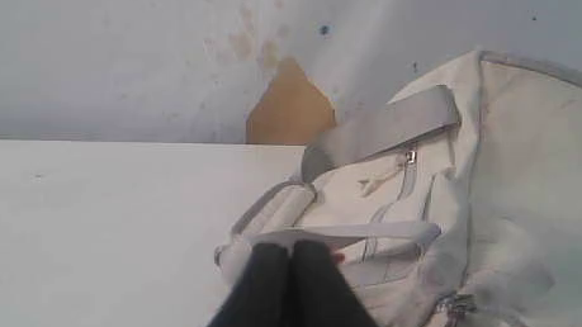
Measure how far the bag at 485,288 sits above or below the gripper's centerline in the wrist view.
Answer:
Shift 0.130 meters down to line up.
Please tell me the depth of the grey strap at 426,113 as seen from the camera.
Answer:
Close to 0.547 meters.
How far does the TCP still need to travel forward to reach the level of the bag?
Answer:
0.176 meters.
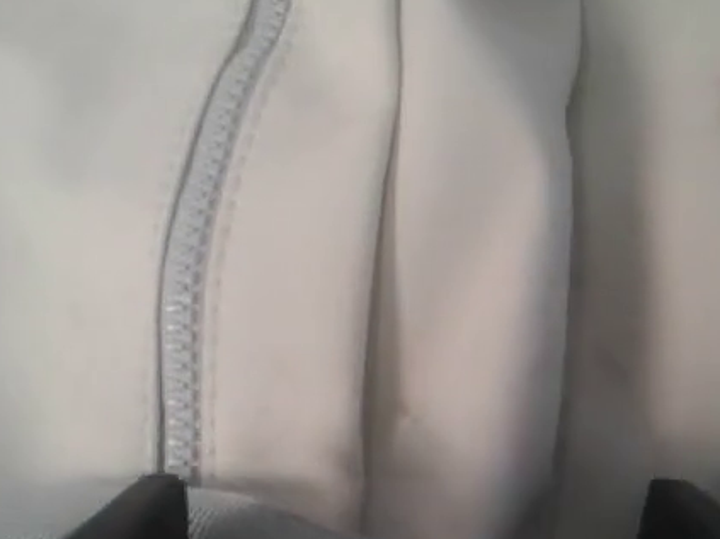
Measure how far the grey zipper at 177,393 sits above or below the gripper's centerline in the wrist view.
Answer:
Shift 0.012 meters up to line up.
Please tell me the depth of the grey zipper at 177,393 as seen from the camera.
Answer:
Close to 0.134 meters.
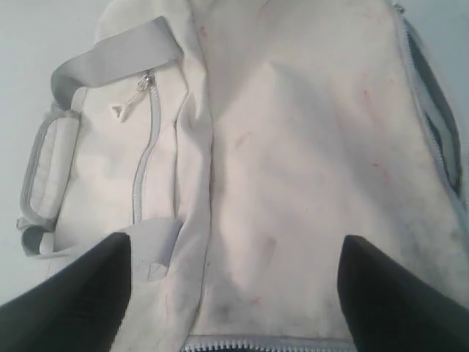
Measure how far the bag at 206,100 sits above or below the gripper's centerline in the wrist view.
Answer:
Shift 0.006 meters up to line up.
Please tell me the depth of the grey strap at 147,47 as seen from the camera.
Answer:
Close to 0.336 meters.
